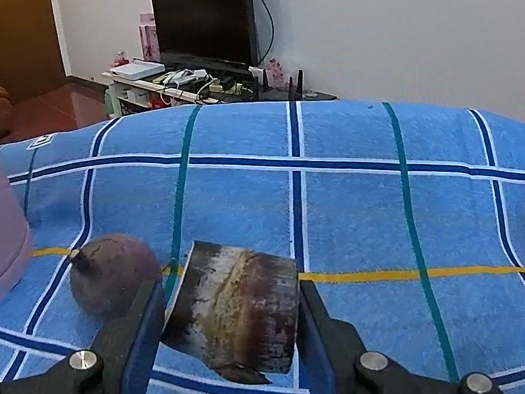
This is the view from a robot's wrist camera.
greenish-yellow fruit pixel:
not in view
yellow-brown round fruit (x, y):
not in view
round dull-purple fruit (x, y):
(113, 274)
